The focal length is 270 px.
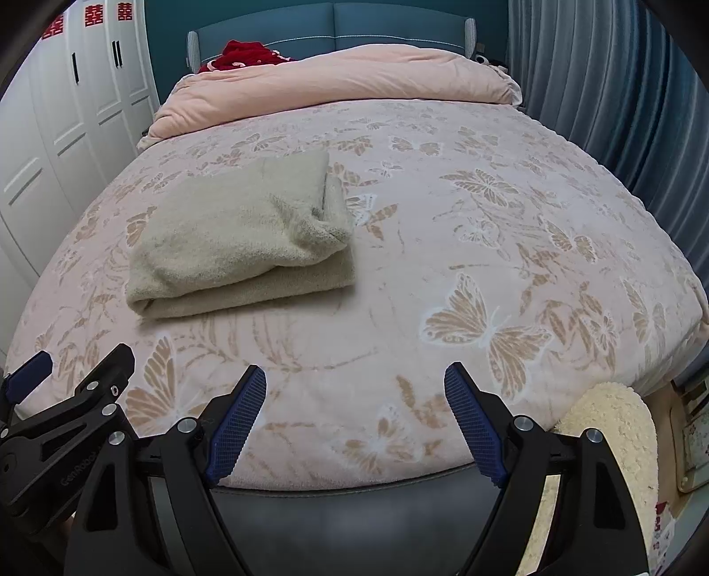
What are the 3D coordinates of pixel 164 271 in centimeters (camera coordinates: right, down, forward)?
(-18.5, -2.5, 21.7)

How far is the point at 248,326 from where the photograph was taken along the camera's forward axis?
24.2 centimetres

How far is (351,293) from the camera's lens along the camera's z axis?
267mm

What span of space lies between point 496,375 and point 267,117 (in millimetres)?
983

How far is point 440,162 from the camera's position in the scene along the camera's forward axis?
477mm

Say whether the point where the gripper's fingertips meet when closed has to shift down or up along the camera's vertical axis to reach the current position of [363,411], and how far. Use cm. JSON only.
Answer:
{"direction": "down", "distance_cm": 5.2}

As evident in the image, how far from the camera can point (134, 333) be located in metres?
0.233

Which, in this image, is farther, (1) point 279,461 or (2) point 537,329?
(2) point 537,329

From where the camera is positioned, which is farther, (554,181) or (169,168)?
(169,168)

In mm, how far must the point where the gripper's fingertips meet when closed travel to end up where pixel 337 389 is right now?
89

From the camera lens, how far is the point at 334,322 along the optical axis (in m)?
0.246

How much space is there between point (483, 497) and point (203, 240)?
1.145 ft

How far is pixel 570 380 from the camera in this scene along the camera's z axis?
0.201 meters

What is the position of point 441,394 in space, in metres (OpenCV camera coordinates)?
(0.069, 0.078, 0.205)

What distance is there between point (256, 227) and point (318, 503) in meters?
0.250

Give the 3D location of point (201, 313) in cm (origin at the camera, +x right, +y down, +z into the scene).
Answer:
(-16.0, 1.7, 25.2)

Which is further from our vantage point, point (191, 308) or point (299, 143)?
point (299, 143)

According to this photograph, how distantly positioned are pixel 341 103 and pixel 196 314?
3.102 feet

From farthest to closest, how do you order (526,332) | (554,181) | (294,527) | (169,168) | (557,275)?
1. (169,168)
2. (554,181)
3. (557,275)
4. (526,332)
5. (294,527)

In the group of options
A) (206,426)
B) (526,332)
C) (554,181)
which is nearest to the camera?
(206,426)

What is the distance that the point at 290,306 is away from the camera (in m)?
0.256

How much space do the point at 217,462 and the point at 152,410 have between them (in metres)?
0.204

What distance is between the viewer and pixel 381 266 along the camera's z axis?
29.0 centimetres

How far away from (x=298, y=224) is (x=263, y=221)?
49 millimetres

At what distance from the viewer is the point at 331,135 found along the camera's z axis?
0.577 meters

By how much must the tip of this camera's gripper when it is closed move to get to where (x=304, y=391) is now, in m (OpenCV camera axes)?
(-0.043, 0.038, 0.078)

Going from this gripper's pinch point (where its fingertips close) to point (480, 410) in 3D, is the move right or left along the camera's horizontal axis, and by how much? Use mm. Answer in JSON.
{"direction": "right", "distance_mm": 41}
